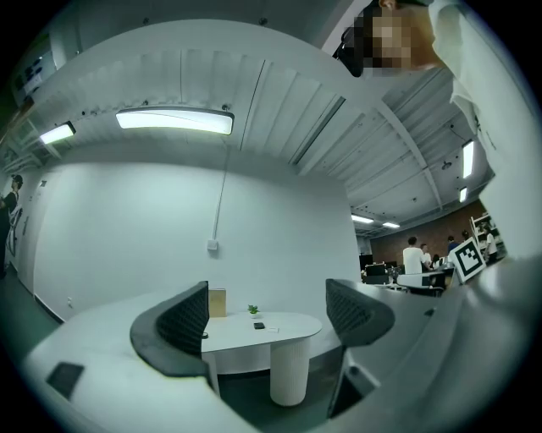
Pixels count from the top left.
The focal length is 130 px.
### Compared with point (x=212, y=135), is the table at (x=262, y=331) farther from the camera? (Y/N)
N.

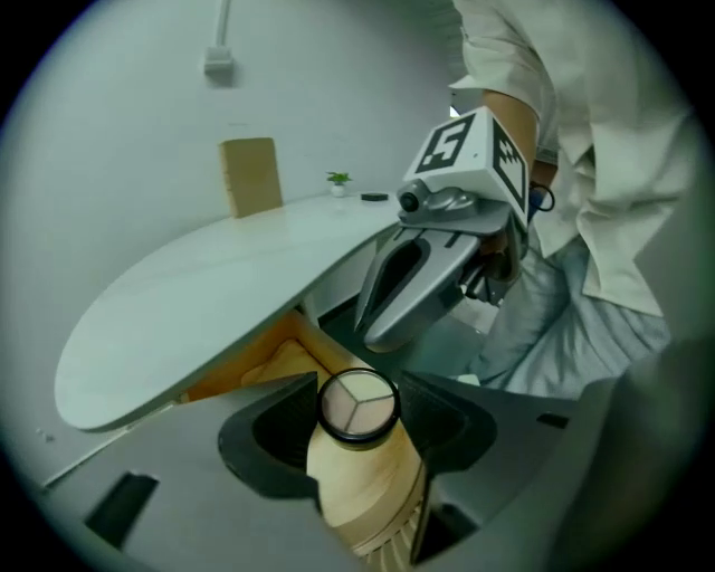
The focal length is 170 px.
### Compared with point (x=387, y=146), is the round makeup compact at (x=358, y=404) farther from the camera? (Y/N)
N.

